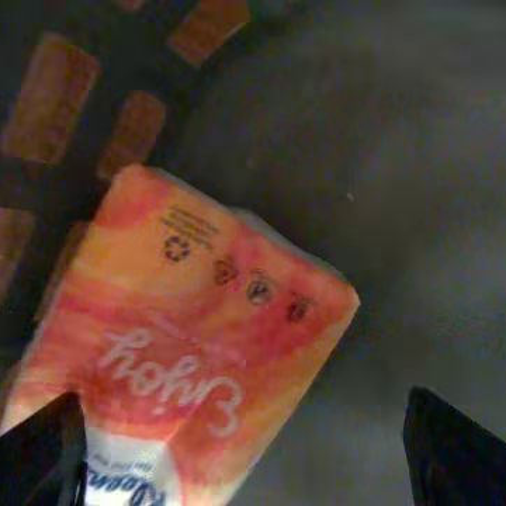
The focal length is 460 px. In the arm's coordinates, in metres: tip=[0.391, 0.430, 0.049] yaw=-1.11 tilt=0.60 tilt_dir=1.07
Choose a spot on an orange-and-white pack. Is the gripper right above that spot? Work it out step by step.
Orange-and-white pack: pixel (190, 323)
Where the gripper would land: (244, 415)
Offset right in the picture ≈ -0.007 m
Offset up in the picture ≈ 0.020 m
Picture right, in the arm's axes = (cos(yaw), sin(yaw)) = (cos(-1.11), sin(-1.11)) = (0.445, -0.896)
Picture up, in the arm's axes = (-sin(yaw), cos(yaw)) = (0.896, 0.445)
Move = offset right · picture right + offset up · picture up = -0.007 · (0.445, -0.896) + 0.020 · (0.896, 0.445) = (0.015, 0.015) m
Goal = tip + move = (0.391, 0.430) + (0.015, 0.015) = (0.406, 0.445) m
Length of the move = √(0.015² + 0.015²) = 0.021 m
Lined up (within 0.02 m)? 0.021 ≥ 0.02, so no
